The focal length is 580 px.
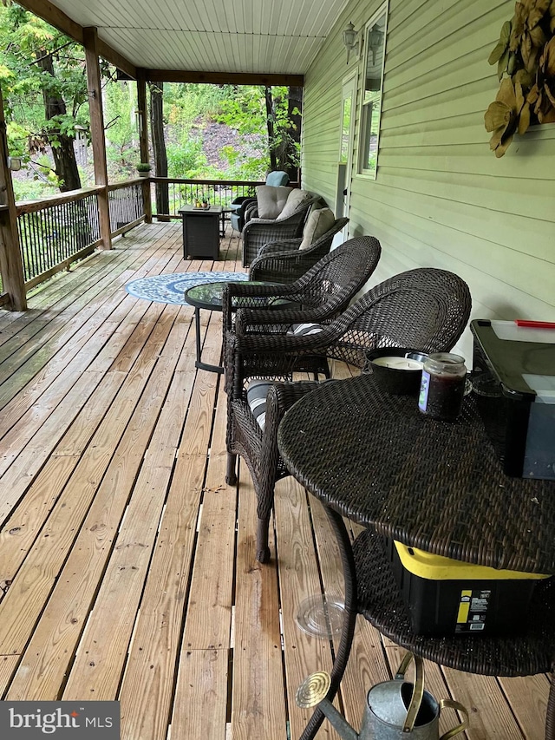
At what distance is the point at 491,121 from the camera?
2.00m

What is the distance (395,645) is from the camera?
1.64m

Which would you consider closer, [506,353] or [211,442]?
[506,353]

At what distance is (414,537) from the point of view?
91 cm

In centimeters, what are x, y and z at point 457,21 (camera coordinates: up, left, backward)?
(160, -82, -265)

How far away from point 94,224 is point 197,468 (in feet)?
20.8

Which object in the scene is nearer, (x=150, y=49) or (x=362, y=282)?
(x=362, y=282)

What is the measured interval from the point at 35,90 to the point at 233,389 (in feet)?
35.8

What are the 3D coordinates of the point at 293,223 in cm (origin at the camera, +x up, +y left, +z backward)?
(169, -19, -668)

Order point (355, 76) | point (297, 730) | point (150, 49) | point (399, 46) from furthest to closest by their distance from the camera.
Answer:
1. point (150, 49)
2. point (355, 76)
3. point (399, 46)
4. point (297, 730)

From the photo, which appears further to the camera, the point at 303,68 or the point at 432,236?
the point at 303,68

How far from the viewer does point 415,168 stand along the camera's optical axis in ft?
10.8

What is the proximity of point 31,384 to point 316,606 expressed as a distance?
2.38 meters

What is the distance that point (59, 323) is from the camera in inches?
185

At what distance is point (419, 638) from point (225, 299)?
2230 mm

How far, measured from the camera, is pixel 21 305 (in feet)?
16.3

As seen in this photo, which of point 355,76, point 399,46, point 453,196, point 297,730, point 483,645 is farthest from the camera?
point 355,76

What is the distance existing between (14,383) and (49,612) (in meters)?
2.06

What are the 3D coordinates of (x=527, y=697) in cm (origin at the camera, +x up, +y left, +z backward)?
(-84, -64, -148)

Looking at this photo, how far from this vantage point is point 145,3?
20.2 ft

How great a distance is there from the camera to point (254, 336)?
2.29 metres

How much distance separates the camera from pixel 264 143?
17.6 meters

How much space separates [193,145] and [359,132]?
16804mm
